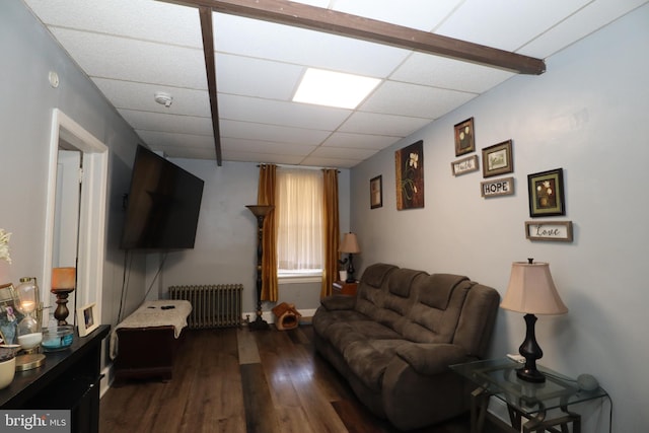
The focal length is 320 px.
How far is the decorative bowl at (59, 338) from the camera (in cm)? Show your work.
Endpoints: (42, 338), (74, 338)
Physical size ≈ 14.3 cm
Apparent size = 74 − 42 = 32 px
Distance = focal length × physical size / apparent size = 320 × 14.3 / 32 = 143.0 cm
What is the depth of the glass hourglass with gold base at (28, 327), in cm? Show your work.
Endpoints: (29, 276), (31, 369)
Physical size ≈ 38.7 cm
Apparent size = √((31 − 29)² + (369 − 276)²) = 93 px
Distance = focal length × physical size / apparent size = 320 × 38.7 / 93 = 133.2 cm
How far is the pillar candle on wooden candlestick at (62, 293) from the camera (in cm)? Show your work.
Endpoints: (64, 266), (61, 325)
Physical size ≈ 30.8 cm
Apparent size = √((64 − 61)² + (325 − 266)²) = 59 px
Distance = focal length × physical size / apparent size = 320 × 30.8 / 59 = 167.1 cm
